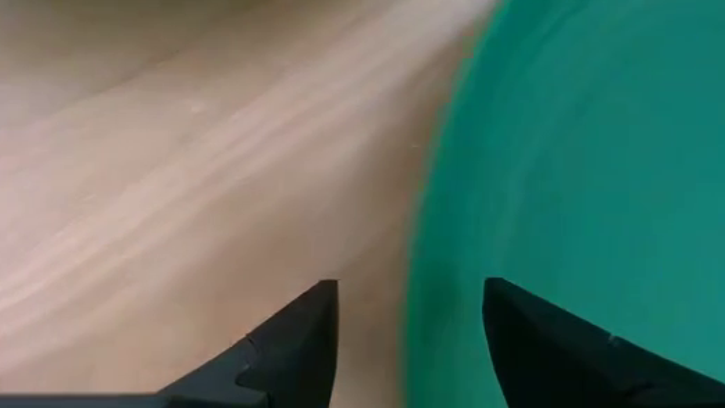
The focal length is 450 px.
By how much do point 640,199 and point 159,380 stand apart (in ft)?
0.47

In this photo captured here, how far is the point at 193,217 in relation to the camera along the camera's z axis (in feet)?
0.37

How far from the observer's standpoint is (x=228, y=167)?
114mm

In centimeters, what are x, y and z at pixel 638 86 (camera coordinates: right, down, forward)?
(8.1, -3.4, 13.1)

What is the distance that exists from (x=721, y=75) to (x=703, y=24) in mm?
17

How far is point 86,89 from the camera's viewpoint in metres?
0.11

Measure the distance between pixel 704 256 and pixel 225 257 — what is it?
5.70 inches

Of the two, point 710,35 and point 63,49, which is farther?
point 710,35

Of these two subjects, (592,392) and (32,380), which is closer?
(592,392)

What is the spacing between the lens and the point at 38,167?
10.5cm

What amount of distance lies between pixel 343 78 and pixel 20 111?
7.6 cm

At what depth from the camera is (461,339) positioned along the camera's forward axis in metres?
0.12

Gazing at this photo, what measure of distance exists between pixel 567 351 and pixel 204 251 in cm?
8.4

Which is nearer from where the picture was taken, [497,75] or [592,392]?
[592,392]

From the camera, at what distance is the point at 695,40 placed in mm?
134

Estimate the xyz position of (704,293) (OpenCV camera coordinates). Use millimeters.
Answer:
(109, 28, 139)

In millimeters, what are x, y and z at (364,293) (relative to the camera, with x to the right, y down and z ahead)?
(1, 24, 120)

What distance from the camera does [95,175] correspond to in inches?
4.22

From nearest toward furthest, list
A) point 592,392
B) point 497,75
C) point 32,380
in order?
point 592,392
point 32,380
point 497,75

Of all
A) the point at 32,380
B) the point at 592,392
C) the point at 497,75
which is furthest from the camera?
the point at 497,75

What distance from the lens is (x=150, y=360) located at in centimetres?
10.8

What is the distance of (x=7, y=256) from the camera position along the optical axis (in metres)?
0.10
